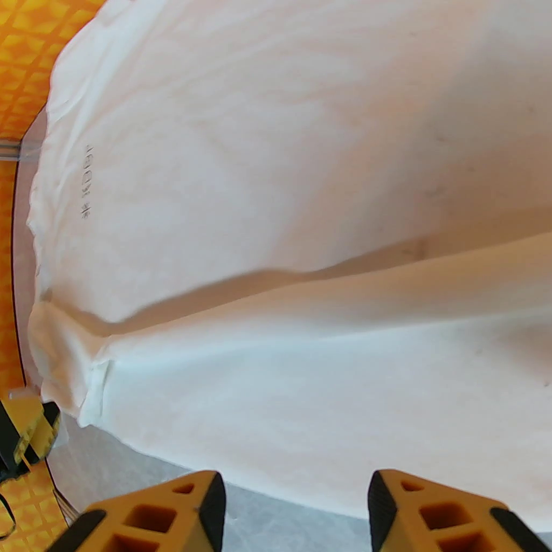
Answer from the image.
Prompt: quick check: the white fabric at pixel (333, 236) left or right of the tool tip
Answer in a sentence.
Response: From the hand's current position, the white fabric at pixel (333, 236) is to the right.

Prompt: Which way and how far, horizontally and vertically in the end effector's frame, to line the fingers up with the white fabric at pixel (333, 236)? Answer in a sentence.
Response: To line the gripper up with the white fabric at pixel (333, 236) in its own frame, it should move 1.8 centimeters right and 3.6 centimeters up.

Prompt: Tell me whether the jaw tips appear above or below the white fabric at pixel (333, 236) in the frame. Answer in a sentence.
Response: The jaw tips appear below the white fabric at pixel (333, 236) in the frame.

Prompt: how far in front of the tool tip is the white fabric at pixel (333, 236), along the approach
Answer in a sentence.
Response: Moving straight along its axis, the tool tip reaches the level of the white fabric at pixel (333, 236) after 9.3 centimeters.

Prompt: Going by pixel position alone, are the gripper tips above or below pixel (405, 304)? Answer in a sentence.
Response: The gripper tips appear below pixel (405, 304) in the image.

